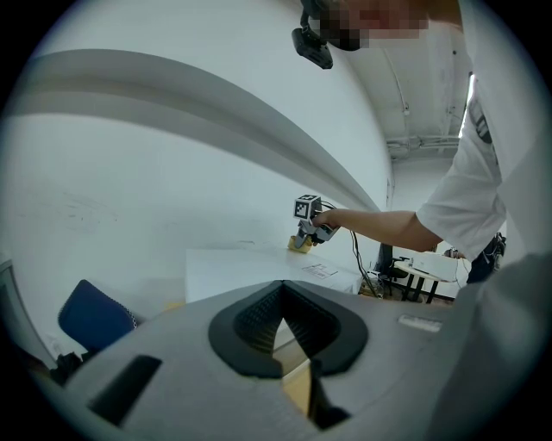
Comparing point 255,114 and point 321,276, the smaller distance from the camera belongs to point 321,276.
Looking through the camera, point 212,213 is about 45.7 cm away.
Measured in 3D, the distance from point 212,213 to point 331,133 is 73.5 cm.
Straight-line distance, point 232,157 to point 249,120: 17.8 cm.
The z-distance from the camera to point 331,133 is 62.4 cm.
Point 249,120 is at a depth of 45.8 cm.
Point 241,234 appears at a camera distance of 53.8 cm.
The photo places point 232,157 at a depth of 47.6 cm.
